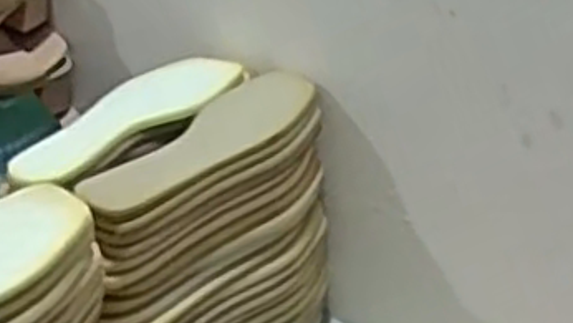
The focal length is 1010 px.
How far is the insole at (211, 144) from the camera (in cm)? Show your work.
Edge pixels: (87, 202), (312, 82)
Real span ≈ 20.0 cm
Span in pixels = √((312 - 87)² + (202 - 82)²) = 255 px
Distance from the camera = focal length × real span / span in pixels = 1010 × 20.0 / 255 = 79.2 cm
